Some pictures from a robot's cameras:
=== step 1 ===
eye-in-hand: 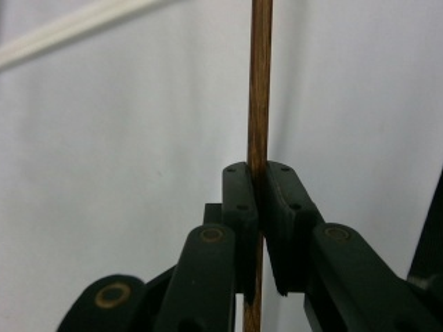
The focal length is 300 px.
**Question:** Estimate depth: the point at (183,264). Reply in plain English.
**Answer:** About 62 millimeters.

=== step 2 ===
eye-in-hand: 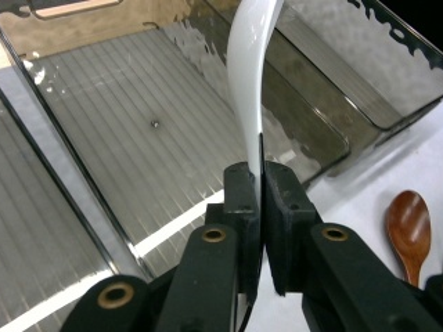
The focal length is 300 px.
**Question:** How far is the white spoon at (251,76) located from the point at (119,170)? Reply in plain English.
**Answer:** That's roughly 177 millimeters.

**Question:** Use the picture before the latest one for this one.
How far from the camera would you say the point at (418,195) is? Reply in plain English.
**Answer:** Close to 149 millimeters.

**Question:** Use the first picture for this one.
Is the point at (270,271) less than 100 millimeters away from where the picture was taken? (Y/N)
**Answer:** N

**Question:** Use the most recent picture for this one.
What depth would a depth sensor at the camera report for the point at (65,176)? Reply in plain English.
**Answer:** Close to 234 millimeters.

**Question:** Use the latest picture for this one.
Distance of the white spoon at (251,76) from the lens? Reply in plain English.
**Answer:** Estimated at 96 millimeters.

